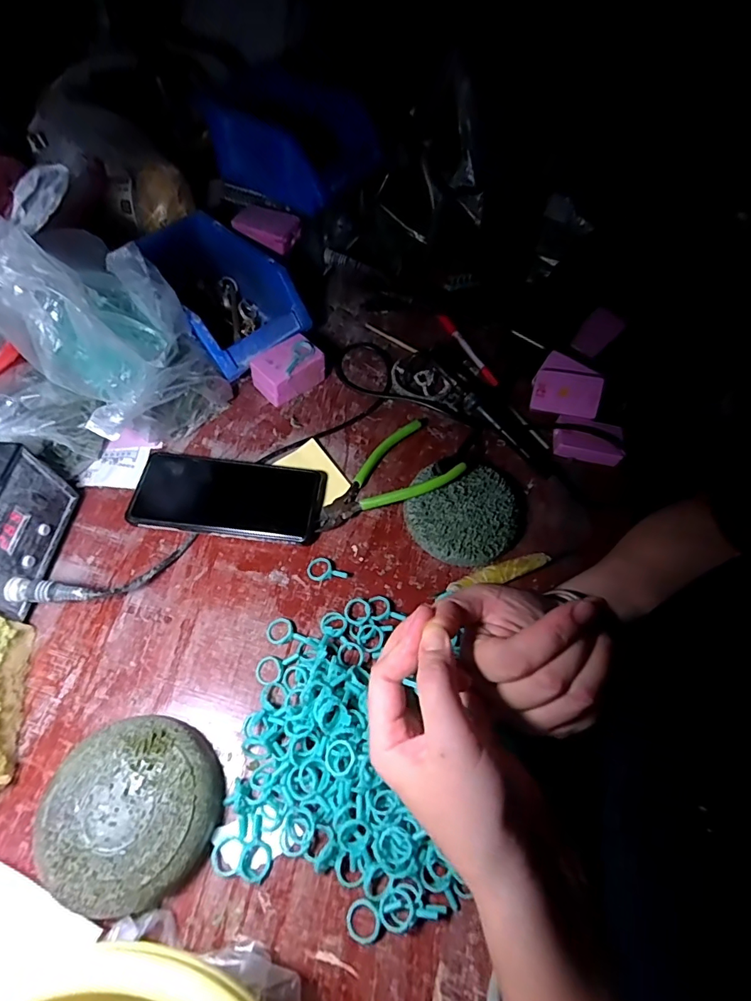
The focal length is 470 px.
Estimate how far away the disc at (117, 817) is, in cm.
30.6
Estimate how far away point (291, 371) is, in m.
0.484
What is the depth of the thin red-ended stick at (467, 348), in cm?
56.0
